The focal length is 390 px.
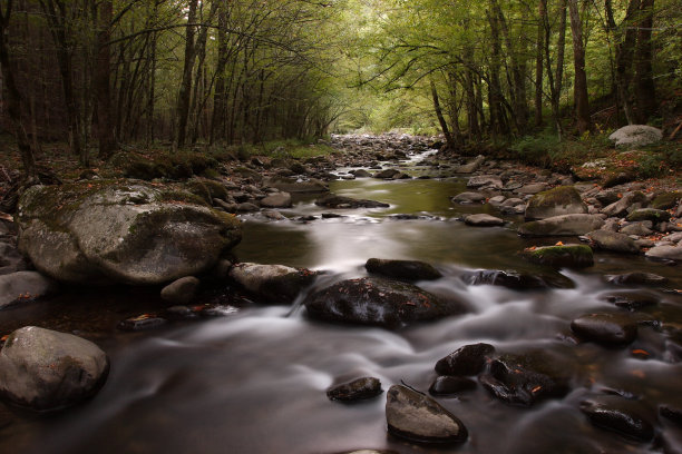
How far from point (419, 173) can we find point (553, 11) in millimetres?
7594

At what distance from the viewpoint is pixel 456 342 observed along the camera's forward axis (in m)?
3.73

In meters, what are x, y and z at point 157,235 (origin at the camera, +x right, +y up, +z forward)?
(-2.07, -0.09, 4.44)

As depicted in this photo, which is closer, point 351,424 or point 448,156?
point 351,424

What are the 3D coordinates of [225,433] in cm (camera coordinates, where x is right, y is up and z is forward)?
(-75, -135, 256)

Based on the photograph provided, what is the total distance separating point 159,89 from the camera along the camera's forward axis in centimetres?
2586

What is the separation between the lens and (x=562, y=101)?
21328 millimetres

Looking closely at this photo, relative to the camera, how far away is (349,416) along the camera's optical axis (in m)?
2.69

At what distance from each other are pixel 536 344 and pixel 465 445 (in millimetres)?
1553

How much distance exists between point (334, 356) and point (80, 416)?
6.26 ft

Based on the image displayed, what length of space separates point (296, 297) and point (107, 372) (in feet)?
6.58

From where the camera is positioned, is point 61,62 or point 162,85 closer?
point 61,62

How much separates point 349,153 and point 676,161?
22.7 meters

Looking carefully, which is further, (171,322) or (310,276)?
(310,276)

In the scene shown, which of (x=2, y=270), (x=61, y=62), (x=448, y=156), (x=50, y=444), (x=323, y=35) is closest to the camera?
(x=50, y=444)

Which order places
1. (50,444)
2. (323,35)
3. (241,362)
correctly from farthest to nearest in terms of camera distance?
(323,35) → (241,362) → (50,444)

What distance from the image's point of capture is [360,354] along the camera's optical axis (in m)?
3.48

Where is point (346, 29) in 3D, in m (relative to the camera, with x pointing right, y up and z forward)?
(0.27, 10.46, 20.78)

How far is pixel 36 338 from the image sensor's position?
2689mm

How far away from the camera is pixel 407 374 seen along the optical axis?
319cm

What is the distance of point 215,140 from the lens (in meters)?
18.8

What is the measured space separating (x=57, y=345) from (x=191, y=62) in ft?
35.8

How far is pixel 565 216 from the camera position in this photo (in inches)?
260
